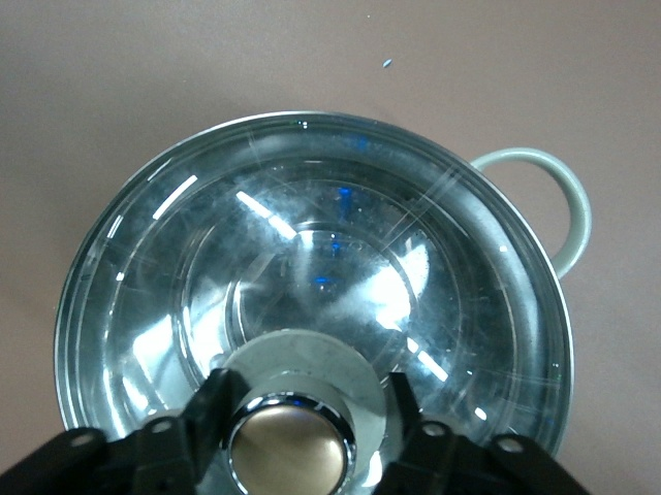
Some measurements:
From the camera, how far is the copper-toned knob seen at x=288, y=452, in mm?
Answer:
The depth is 131 mm.
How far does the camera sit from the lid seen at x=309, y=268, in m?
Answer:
That's 0.278 m.
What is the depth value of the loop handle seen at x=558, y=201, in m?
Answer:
Roughly 0.300 m.
